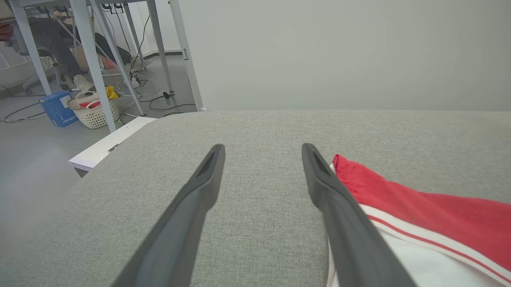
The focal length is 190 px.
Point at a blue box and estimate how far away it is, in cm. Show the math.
Pixel: (54, 102)
Edge pixels: (53, 93), (65, 126)
Size in the image = √((65 - 53)² + (126 - 93)²) = 35 px
Real size ≈ 23.7 cm
Depth = focal length · real size / size in the image = 190 · 23.7 / 35 = 128.7 cm
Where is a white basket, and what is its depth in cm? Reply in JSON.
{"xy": [91, 116], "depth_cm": 120.7}
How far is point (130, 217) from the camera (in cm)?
23.1
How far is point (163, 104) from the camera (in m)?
1.479
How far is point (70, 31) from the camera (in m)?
1.768
